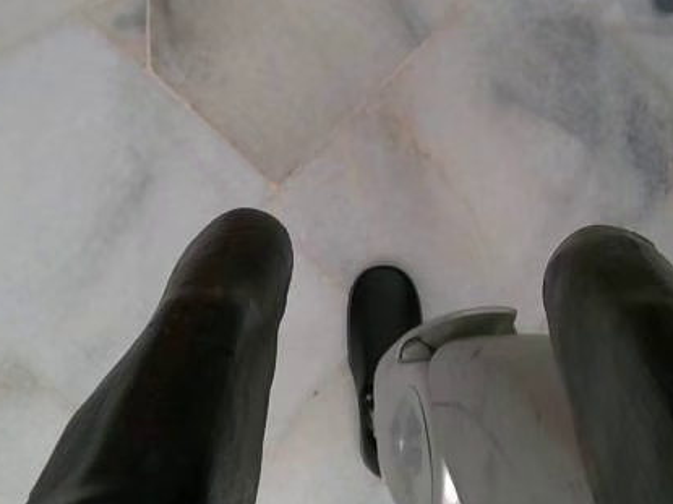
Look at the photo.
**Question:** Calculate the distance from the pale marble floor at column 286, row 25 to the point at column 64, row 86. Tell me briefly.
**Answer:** Close to 22.8 cm.

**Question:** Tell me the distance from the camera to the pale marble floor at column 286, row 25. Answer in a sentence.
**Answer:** The camera is 65.1 cm from the pale marble floor at column 286, row 25.

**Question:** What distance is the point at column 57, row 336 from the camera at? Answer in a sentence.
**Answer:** It's 66.1 cm away.

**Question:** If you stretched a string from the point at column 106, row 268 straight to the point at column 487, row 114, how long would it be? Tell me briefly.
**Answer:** Around 40.3 cm, point to point.

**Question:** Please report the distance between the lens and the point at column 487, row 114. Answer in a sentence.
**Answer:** The depth is 64.4 cm.

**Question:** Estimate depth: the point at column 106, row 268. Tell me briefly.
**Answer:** Roughly 65.8 cm.

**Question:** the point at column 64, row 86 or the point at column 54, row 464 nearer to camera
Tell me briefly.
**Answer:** the point at column 54, row 464

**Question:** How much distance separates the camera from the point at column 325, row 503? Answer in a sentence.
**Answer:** Its depth is about 64.3 cm.

